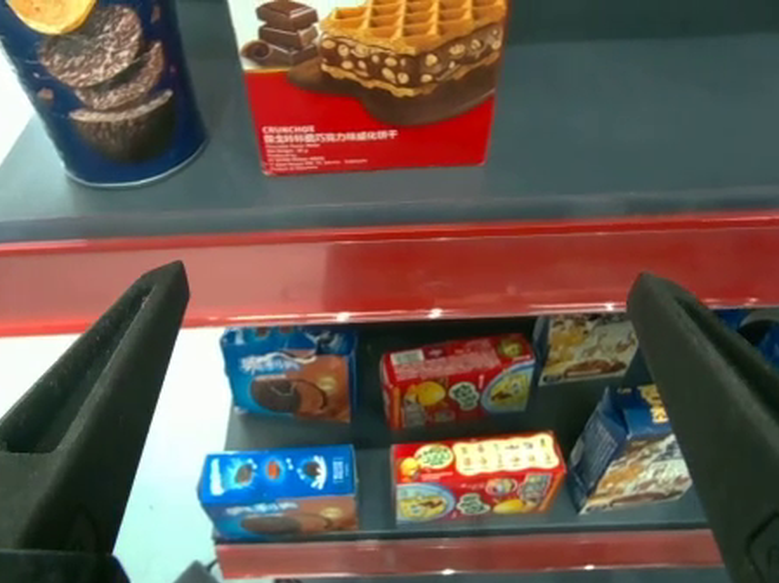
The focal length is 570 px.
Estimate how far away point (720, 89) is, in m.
0.280
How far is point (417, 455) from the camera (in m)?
0.512
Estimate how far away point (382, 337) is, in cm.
62.5
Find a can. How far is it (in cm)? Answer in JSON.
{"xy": [94, 54], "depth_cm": 20.8}
